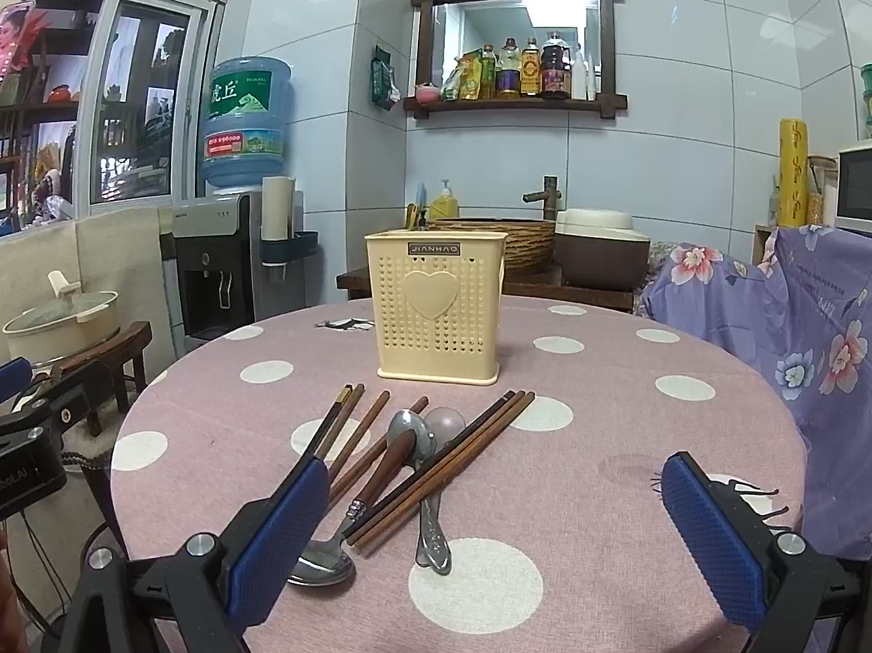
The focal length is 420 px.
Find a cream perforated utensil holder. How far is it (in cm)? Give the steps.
Pixel: (435, 285)
Edge pixels: (372, 300), (499, 308)
Size in pixels = sqrt((499 - 372)**2 + (308 - 300)**2) = 127 px
Real size ~ 13.2 cm
Depth = focal length * real size / size in pixels = 420 * 13.2 / 127 = 43.7 cm
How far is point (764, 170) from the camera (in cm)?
114.5
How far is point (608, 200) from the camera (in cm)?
131.4
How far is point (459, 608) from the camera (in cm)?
17.5
